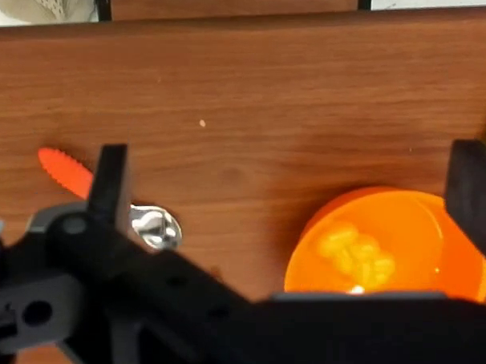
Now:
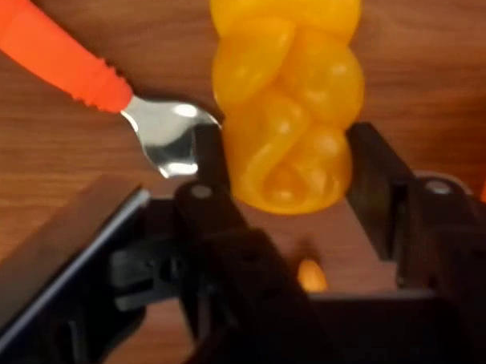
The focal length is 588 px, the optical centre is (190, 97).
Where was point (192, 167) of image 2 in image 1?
[158, 238]
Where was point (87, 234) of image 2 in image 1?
on the gripper
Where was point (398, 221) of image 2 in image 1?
on the gripper
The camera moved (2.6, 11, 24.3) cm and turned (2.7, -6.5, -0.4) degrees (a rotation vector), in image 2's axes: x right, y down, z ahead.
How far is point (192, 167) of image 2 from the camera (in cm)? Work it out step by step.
Match in image 1: (158, 238)
Lens distortion: small
Corrected for the turn = (158, 238) rotated by (-2.7, 6.5, 0.4) degrees = (224, 268)
Parallax in y = 268 - 167 = 101 px
Pixels from centre = 268 - 97 = 171 px
Depth = (focal length * move down - pixels from centre * move ahead) / parallax = (588 * 11 - 171 * 24.3) / 101 = (6468 - 4155.3) / 101 = 2312.7 / 101 = 22.9 cm
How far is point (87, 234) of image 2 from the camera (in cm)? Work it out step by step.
Match in image 1: it moves with the camera, so can't triangulate
Depth by eye ≈ 10.9 cm
